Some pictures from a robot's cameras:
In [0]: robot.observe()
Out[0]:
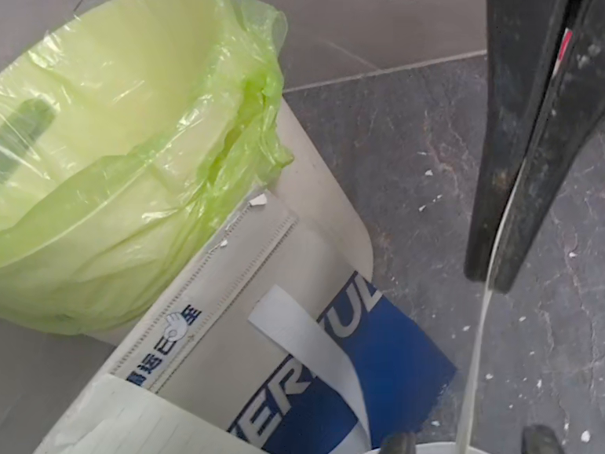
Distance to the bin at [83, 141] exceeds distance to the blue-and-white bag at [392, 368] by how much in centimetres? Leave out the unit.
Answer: 15.2
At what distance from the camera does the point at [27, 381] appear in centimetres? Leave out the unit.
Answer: 70.9
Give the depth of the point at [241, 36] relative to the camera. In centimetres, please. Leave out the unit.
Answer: 40.5
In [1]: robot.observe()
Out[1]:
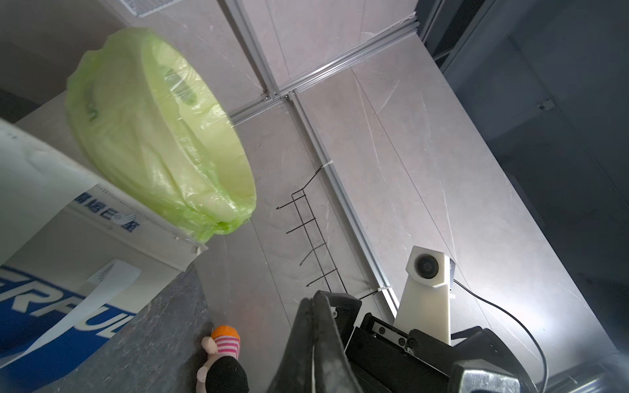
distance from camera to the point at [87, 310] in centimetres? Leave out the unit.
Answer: 18.8
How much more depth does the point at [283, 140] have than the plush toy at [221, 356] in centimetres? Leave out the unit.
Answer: 24.8
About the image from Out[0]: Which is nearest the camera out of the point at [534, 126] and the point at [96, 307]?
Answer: point at [534, 126]
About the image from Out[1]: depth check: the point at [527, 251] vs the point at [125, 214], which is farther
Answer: point at [527, 251]
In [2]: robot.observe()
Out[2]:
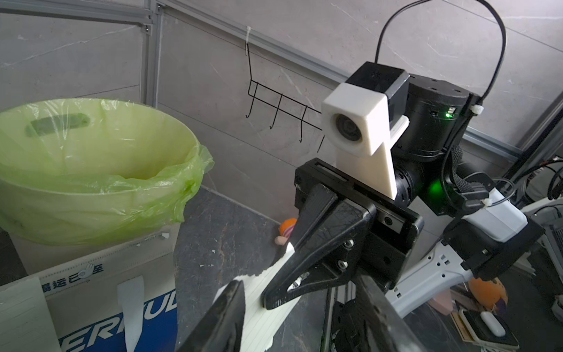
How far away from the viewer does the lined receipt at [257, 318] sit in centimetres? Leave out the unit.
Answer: 14.6
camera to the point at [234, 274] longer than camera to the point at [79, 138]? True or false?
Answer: True.
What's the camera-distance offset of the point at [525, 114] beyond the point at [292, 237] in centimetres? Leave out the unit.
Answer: 34.7
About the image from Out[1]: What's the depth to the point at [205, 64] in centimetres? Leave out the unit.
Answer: 54.0
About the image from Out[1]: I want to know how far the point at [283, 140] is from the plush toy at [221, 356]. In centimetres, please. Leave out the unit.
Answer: 57.9
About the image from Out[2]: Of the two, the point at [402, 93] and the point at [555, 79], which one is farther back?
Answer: point at [555, 79]
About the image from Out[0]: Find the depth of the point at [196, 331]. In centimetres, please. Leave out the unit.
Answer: 35.2
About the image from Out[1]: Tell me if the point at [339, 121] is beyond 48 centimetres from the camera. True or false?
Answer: True.
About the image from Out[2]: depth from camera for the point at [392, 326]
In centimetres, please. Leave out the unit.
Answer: 7.0
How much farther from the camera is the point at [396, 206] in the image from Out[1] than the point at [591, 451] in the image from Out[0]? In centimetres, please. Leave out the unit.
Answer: 27.0
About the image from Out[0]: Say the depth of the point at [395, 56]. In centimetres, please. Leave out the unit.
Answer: 81.4
